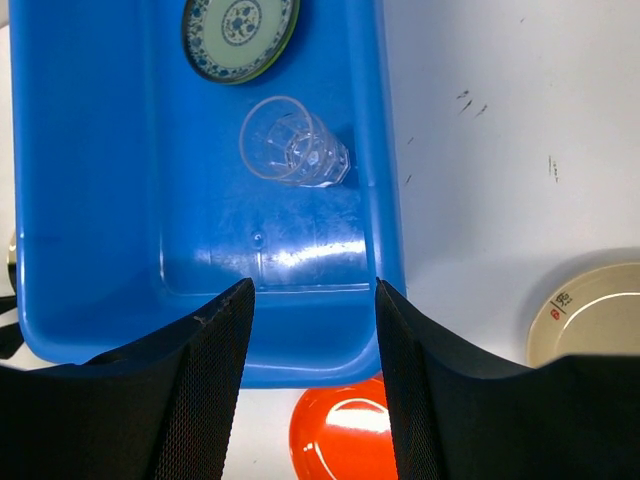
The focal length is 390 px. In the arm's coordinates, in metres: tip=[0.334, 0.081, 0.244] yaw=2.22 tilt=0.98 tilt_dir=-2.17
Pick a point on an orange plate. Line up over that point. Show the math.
Orange plate: at (338, 430)
Where the gripper would land: (433, 267)
Gap right in the image ≈ -0.093 m
Gap up in the image ≈ -0.163 m
Image right, in the arm's axes = (cos(yaw), sin(yaw)) = (cos(2.22), sin(2.22)) = (-0.605, 0.797)
Image up, in the arm's axes = (-sin(yaw), cos(yaw)) = (-0.797, -0.605)
Move = gap right × image right + gap up × image up = -0.093 × (-0.605, 0.797) + (-0.163) × (-0.797, -0.605) = (0.186, 0.024) m
New position = tip + move = (0.334, 0.081) + (0.186, 0.024) = (0.520, 0.105) m
Distance to move = √(0.186² + 0.024²) = 0.188 m
Lined up to begin with (within 0.02 m)? 0.188 ≥ 0.02, so no
